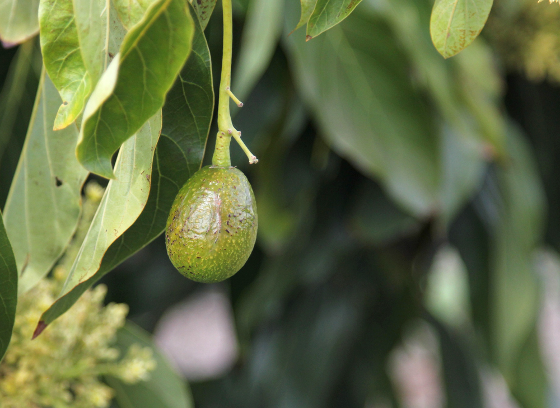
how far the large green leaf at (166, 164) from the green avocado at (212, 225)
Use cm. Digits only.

6.8

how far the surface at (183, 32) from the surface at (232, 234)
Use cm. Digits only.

11.1

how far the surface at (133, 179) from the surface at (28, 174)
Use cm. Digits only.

18.1

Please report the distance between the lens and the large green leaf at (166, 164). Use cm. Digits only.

45.7

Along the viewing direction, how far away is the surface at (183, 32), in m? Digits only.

0.344

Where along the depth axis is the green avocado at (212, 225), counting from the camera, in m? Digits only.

0.406

